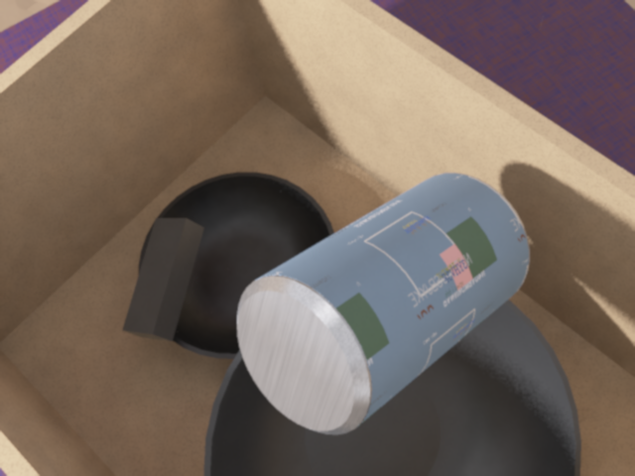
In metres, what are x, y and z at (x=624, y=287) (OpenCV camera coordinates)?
(0.149, 0.024, 0.412)

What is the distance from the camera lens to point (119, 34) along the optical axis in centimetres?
44.4

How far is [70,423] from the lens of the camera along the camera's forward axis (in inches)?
20.04

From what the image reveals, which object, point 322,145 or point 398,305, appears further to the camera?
point 322,145

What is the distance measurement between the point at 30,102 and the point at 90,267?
152mm

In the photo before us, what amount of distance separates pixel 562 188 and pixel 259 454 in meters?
0.20

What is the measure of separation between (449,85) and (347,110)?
120mm

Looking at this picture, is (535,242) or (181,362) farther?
(181,362)

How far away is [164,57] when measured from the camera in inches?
19.02

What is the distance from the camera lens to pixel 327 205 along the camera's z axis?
55.1 cm

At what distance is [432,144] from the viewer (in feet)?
1.48

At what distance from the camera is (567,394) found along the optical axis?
0.43 metres

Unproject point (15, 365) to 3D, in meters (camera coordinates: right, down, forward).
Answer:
(-0.188, 0.079, 0.529)

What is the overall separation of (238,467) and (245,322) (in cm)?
13.7

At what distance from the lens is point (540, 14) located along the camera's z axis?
1.964 ft

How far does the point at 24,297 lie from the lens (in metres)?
0.53

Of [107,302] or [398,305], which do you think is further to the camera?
[107,302]
